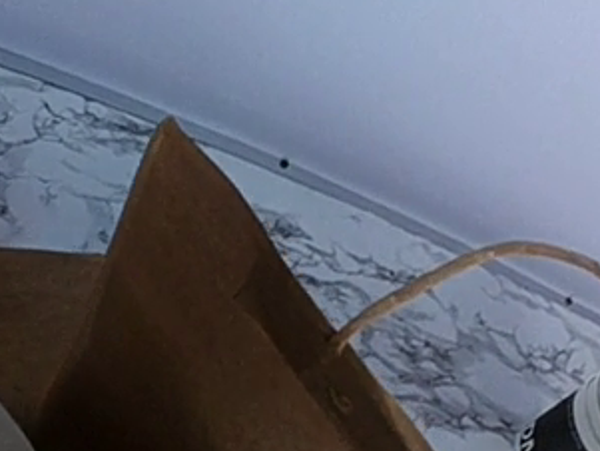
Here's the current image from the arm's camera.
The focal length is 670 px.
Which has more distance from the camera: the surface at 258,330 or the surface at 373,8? surface at 373,8
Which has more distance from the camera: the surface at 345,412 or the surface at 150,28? surface at 150,28
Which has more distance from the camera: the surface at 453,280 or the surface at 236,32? surface at 453,280
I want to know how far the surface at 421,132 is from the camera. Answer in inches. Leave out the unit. 26.6
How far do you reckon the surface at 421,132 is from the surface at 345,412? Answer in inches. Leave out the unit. 20.0
